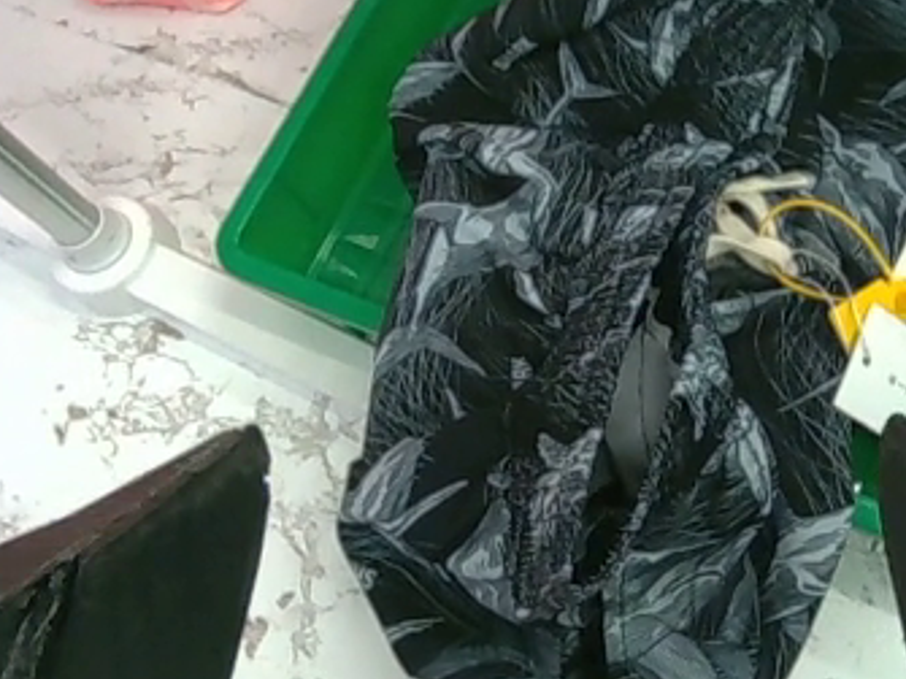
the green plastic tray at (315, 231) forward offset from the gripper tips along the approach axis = 28 centimetres
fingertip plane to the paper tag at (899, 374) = 16 centimetres
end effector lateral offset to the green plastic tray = Left by 13 centimetres
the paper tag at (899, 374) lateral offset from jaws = Right by 12 centimetres
